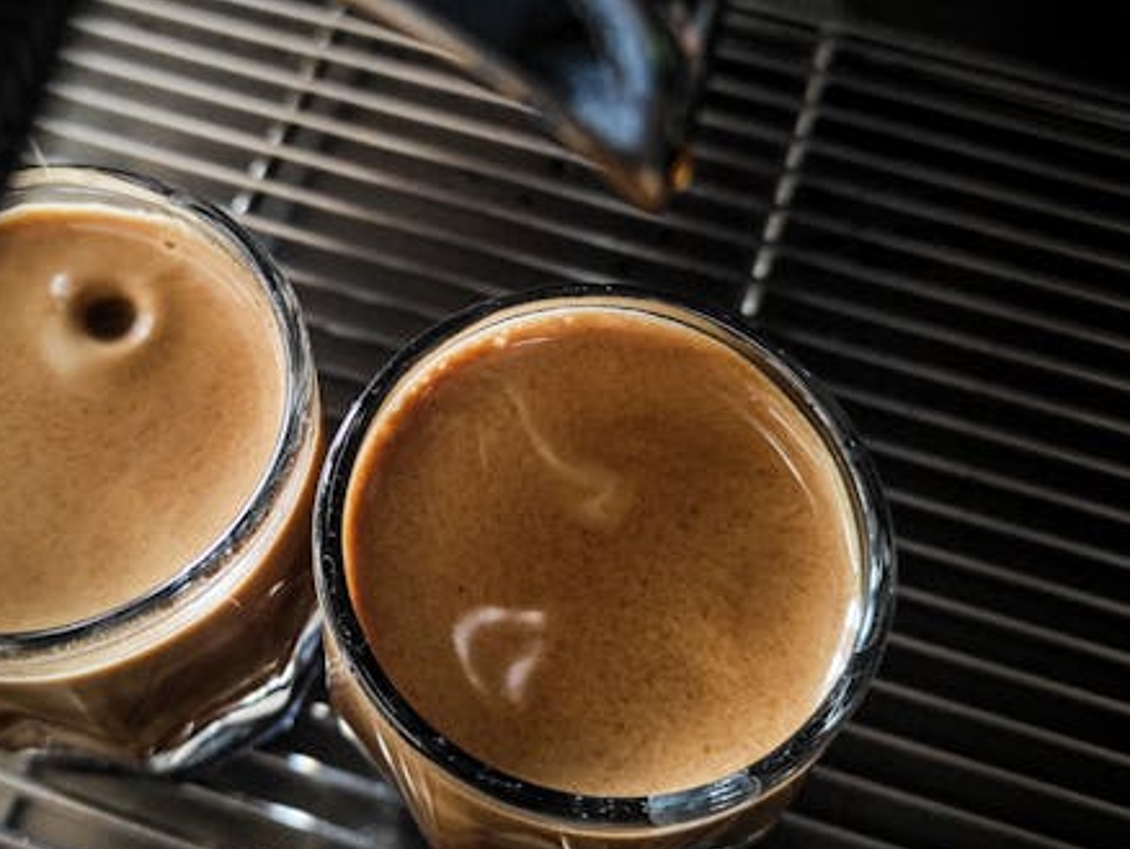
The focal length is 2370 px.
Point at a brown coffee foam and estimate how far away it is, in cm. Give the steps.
Position in the image: (602, 550)
Edges: (370, 442), (834, 664)
Size in pixels = sqrt((834 - 370)^2 + (664 - 442)^2) = 514 px
Real size ≈ 6.2 cm
Depth = focal length * real size / size in pixels = 2370 * 6.2 / 514 = 28.6 cm
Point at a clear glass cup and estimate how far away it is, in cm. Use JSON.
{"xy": [532, 809], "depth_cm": 25.9}
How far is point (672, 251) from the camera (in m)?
0.326
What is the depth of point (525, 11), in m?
0.210
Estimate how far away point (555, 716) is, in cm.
27.7
